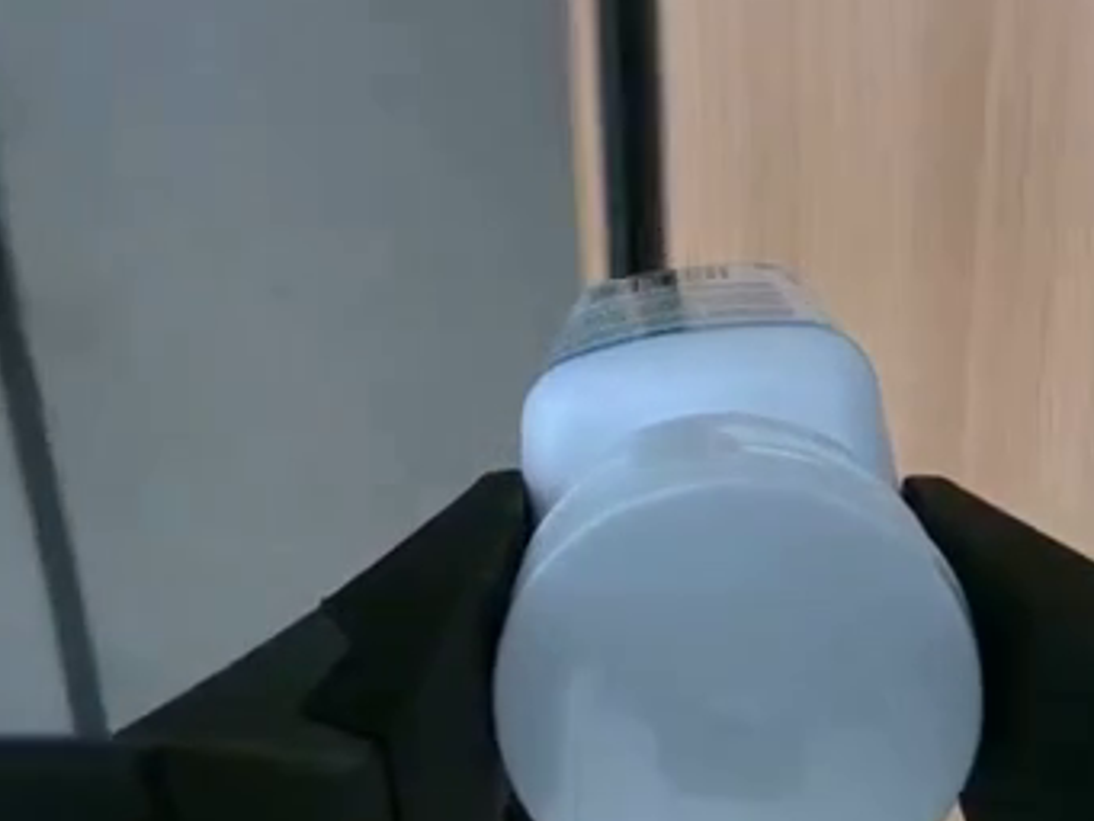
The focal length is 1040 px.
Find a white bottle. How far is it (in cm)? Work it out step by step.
Pixel: (729, 607)
Opposite edges: (514, 593), (960, 593)
Span in pixels = 960 - 514 = 446 px
True span ≈ 3.3 cm
Distance from the camera = focal length * true span / span in pixels = 1040 * 3.3 / 446 = 7.7 cm
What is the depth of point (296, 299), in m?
1.30
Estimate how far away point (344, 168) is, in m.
1.24
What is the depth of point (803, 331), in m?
0.10
